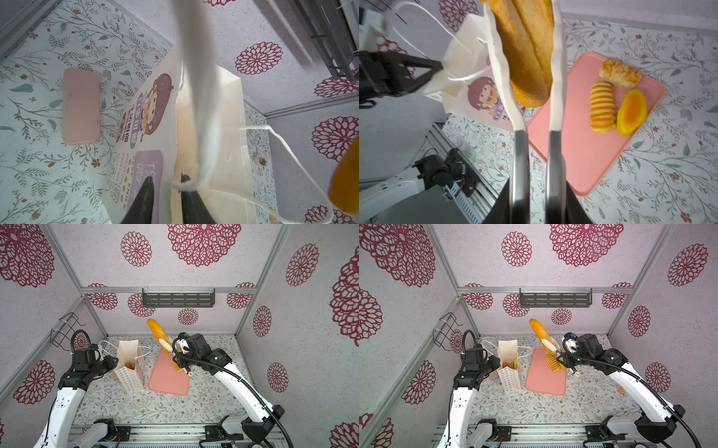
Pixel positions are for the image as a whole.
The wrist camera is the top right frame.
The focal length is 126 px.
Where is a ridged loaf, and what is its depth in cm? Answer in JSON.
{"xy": [602, 107], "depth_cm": 35.6}
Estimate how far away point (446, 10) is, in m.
0.521
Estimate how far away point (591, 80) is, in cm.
42.8
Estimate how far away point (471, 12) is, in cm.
59.7
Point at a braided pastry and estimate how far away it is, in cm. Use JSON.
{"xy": [620, 73], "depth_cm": 36.2}
